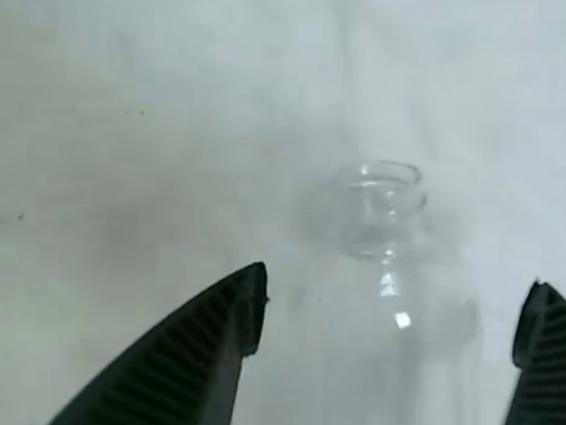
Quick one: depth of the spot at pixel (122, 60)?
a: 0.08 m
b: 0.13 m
b
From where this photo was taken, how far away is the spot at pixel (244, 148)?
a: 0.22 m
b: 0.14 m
b
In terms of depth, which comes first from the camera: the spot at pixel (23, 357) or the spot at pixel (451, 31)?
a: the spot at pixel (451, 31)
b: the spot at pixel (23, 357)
a
